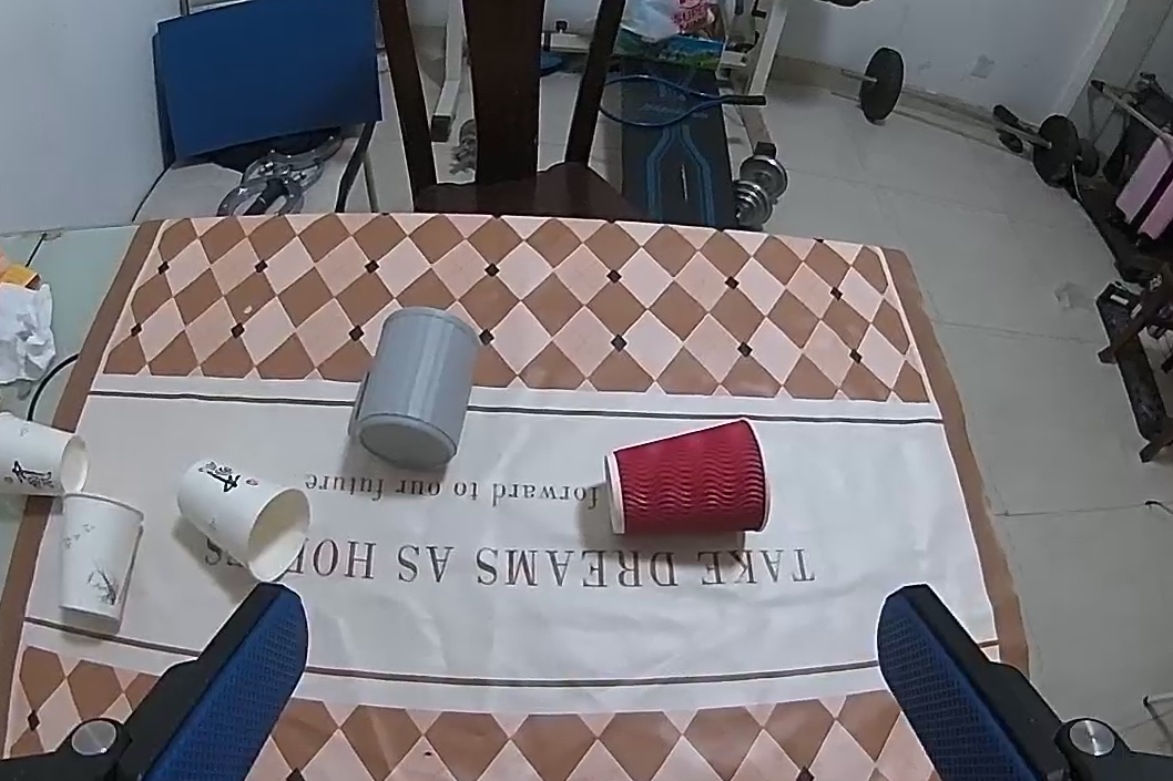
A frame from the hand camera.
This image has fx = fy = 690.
Operator: On the horizontal interval spanning the centers of the red ribbed paper cup at (685, 479) and the grey mug, which end, right or left, is the red ribbed paper cup at (685, 479) at?
Robot: right
Operator: If the wrist camera rolled 180 degrees about its lens axis, on which side of the red ribbed paper cup at (685, 479) would the white paper cup at (242, 517) appear, left or right?
Robot: right
Operator: If a hook dragged the white paper cup at (242, 517) horizontally until it reached the nearer side edge of the picture, would it move right or left?
Robot: left
